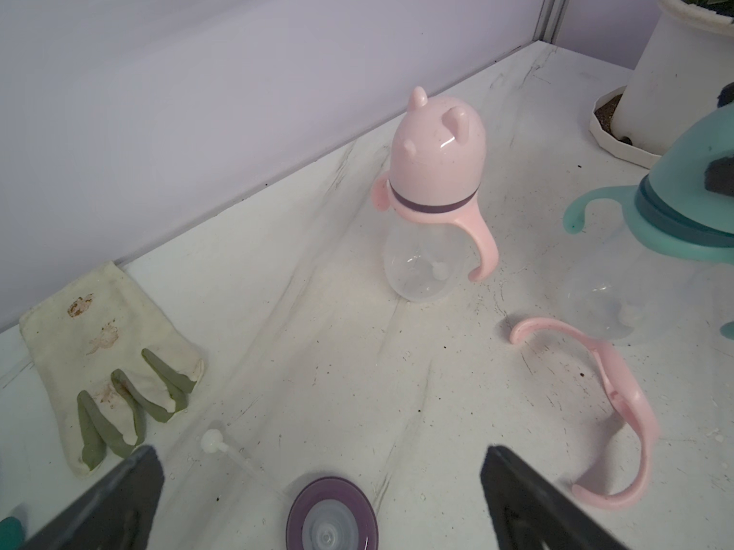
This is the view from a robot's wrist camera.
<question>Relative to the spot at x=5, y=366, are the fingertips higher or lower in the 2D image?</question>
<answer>Lower.</answer>
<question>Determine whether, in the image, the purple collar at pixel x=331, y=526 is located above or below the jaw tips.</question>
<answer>Below.</answer>
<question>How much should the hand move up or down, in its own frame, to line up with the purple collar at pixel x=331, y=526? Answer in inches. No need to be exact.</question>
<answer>Down by 6 in.</answer>
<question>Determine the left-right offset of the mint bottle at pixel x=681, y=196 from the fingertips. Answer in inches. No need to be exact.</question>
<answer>Right by 8 in.</answer>
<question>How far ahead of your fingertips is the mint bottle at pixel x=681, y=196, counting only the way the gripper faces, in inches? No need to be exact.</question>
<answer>5 in.</answer>
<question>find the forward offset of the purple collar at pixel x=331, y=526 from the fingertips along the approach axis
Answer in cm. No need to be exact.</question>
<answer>7 cm.</answer>
